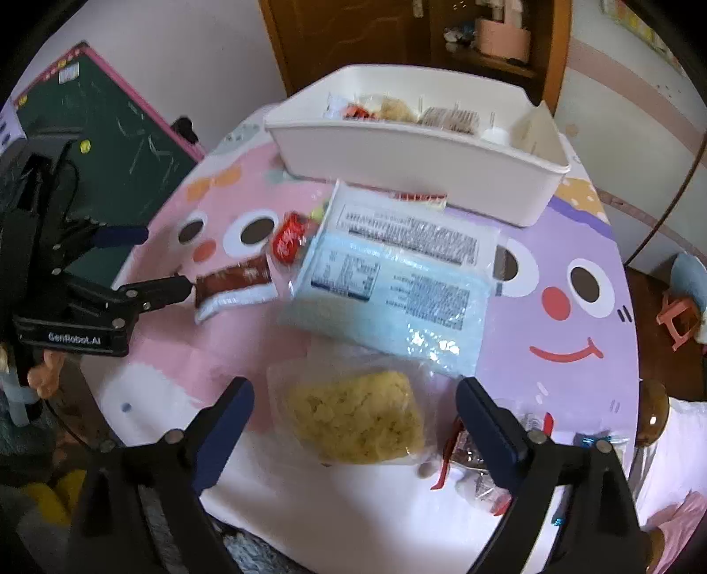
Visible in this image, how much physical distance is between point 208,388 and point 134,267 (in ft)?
0.81

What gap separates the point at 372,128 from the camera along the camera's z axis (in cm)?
19.9

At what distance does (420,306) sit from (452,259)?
0.04m

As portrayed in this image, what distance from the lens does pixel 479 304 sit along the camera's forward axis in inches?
6.92

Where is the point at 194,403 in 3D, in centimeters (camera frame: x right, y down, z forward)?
(-13.9, 8.6, 19.4)

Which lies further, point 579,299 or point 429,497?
point 579,299

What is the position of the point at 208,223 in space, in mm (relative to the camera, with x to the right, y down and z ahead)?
(-186, -103, 297)

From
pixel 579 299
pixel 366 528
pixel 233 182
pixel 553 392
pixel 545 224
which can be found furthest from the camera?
pixel 233 182

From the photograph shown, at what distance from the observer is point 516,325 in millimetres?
188

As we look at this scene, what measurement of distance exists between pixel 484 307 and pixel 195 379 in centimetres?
24.4

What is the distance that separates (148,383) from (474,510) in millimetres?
308

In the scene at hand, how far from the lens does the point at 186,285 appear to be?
0.15 metres

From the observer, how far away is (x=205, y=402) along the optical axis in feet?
0.64

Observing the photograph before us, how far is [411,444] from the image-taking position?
14.1 centimetres

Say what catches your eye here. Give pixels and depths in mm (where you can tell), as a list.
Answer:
- small wrapped snack (477, 463)
- blue bag (389, 282): 184 mm
- wooden cabinet (397, 35)
- white bin (420, 154): 207 mm
- yellow cake bag (358, 419): 146 mm

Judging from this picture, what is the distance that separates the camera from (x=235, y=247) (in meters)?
0.27

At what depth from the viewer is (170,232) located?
30.7cm

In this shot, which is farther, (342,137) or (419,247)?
(342,137)
